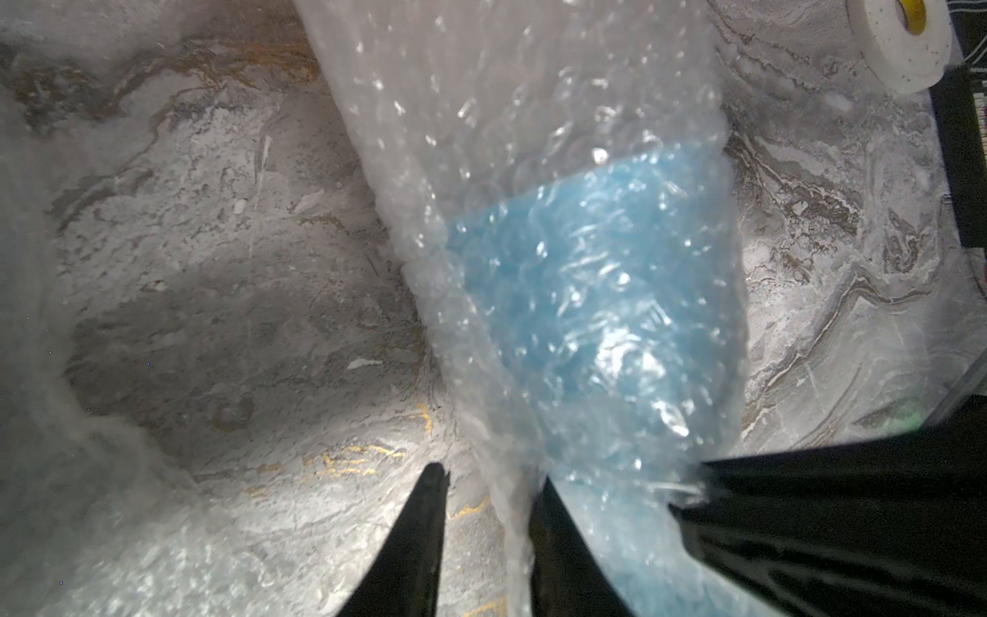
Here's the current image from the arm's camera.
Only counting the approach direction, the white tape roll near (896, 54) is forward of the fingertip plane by 26.8 cm.
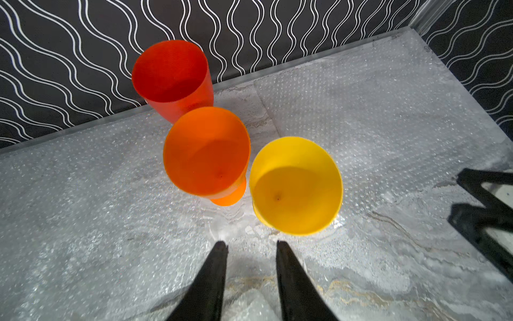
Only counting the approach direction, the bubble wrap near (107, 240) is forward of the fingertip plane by 13.7 cm.
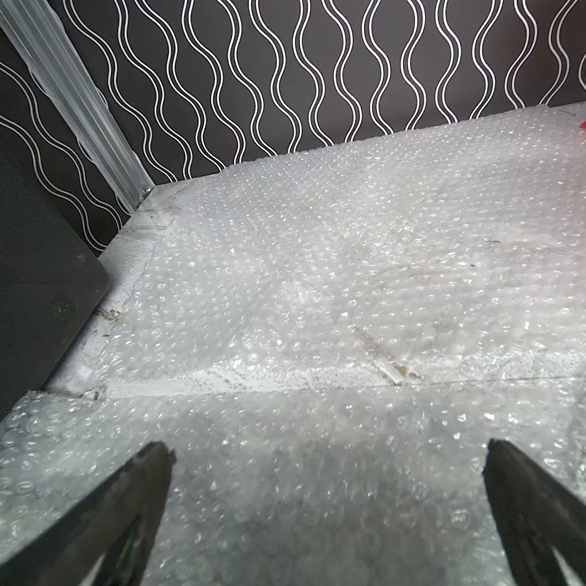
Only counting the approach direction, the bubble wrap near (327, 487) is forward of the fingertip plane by 3.4 cm.
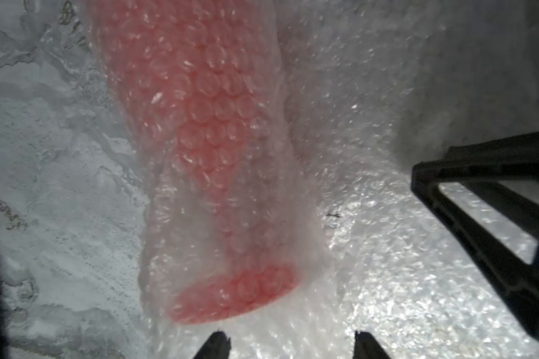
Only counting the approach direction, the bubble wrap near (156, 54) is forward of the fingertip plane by 7.0 cm.
